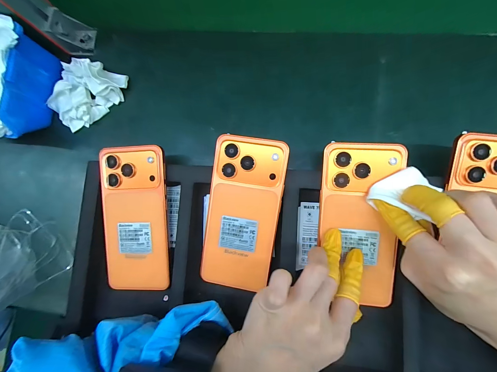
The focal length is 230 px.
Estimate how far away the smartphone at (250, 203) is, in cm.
24.6
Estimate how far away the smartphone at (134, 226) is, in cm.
26.3
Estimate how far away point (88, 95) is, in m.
0.29
